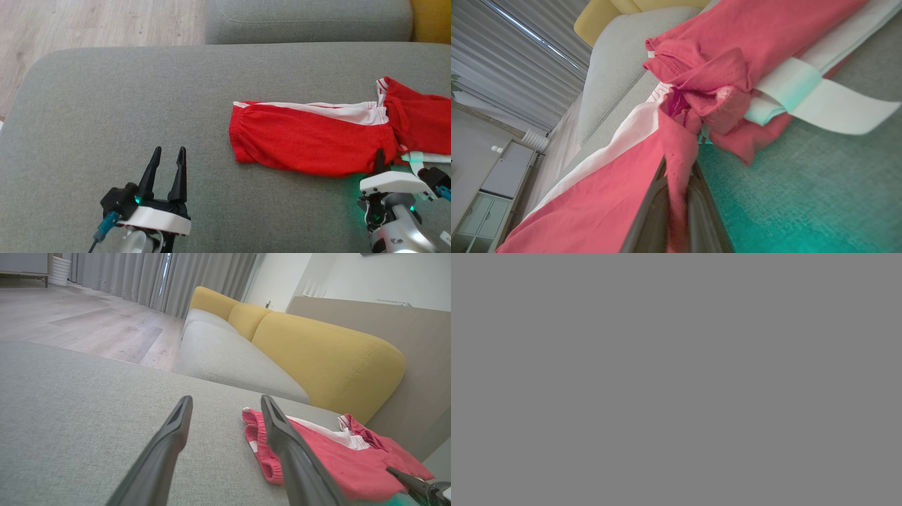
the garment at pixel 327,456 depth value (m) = 0.25
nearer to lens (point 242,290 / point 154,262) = point 154,262
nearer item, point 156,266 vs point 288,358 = point 288,358
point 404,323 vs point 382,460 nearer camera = point 382,460
